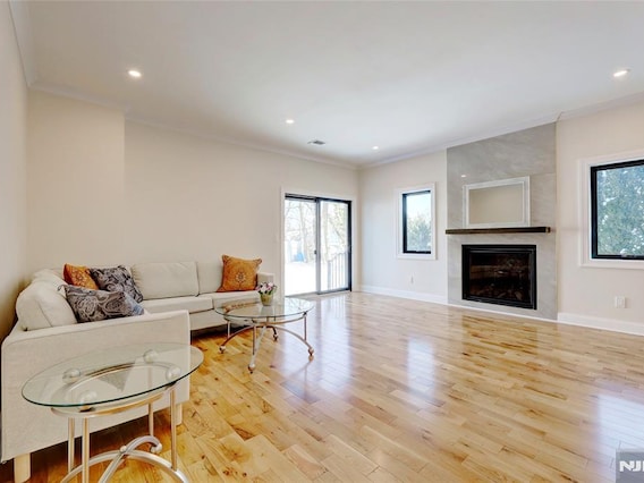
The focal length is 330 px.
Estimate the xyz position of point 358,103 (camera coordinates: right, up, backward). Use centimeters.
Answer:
(44, 164, -387)

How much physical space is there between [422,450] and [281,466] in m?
0.74

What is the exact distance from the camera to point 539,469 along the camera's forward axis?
5.17 ft

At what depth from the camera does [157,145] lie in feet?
14.6

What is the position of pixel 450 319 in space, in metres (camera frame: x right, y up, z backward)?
(1.81, -1.09, -4.57)

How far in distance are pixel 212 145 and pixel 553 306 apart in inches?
212

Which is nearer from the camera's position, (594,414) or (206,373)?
(594,414)

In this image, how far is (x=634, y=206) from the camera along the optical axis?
3805 mm

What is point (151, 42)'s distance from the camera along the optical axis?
2661 millimetres

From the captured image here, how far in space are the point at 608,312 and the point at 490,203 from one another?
6.75 ft

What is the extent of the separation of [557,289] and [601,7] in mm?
3358

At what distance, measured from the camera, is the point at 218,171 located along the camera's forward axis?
5033 millimetres

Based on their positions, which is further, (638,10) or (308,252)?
(308,252)

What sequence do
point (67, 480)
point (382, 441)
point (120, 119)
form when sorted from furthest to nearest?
point (120, 119) → point (382, 441) → point (67, 480)

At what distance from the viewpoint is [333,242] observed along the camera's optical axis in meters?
6.83

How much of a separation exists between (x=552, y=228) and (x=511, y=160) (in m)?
1.14

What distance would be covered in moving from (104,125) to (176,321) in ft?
9.78

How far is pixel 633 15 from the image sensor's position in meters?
2.36

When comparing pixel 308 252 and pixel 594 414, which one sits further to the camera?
pixel 308 252

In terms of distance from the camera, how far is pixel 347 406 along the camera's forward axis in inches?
86.8

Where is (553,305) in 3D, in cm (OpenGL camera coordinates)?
(316, -87, -441)

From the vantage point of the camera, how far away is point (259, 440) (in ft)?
6.05

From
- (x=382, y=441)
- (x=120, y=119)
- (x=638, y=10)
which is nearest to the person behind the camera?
(x=382, y=441)
